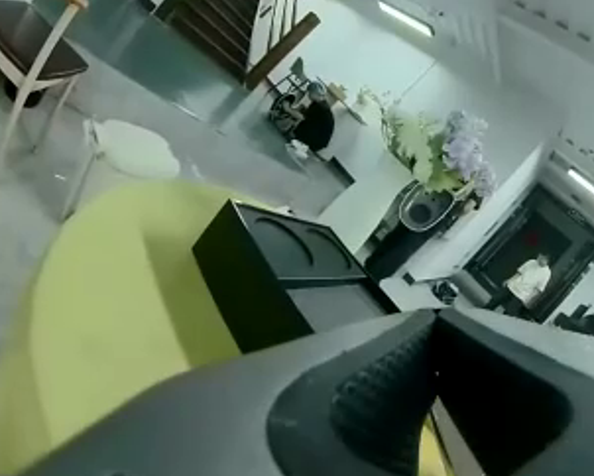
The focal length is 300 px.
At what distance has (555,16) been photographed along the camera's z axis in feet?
4.596

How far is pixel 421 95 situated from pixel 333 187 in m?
1.893

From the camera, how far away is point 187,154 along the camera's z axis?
6.689ft

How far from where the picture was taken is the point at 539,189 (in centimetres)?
423.4

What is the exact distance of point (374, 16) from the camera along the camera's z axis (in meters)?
4.041

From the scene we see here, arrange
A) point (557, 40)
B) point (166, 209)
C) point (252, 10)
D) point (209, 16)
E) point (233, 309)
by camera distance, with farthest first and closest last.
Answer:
point (252, 10) > point (209, 16) > point (557, 40) > point (166, 209) > point (233, 309)

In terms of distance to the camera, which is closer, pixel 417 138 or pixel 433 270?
pixel 417 138

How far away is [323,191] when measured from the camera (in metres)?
3.042

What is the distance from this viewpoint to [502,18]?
1833 mm

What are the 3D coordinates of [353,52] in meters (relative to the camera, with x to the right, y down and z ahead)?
(0.703, -2.962, 4.196)

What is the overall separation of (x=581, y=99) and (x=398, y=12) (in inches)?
113.24

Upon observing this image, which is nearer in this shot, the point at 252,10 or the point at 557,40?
the point at 557,40

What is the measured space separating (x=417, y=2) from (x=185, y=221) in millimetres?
4839

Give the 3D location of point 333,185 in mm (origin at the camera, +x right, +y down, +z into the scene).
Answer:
(384, -573, 3341)

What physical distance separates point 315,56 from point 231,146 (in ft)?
11.252

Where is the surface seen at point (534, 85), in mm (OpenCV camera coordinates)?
(2817, -1855, 2519)

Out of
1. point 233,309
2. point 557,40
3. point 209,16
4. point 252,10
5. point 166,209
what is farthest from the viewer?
point 252,10

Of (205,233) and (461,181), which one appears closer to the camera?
(205,233)

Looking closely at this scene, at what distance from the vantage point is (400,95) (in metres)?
3.700

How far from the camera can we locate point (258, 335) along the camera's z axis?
304mm

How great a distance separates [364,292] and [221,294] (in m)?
0.200

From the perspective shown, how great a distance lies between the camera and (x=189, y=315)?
0.311 metres

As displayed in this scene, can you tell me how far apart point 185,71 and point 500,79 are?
3787 millimetres
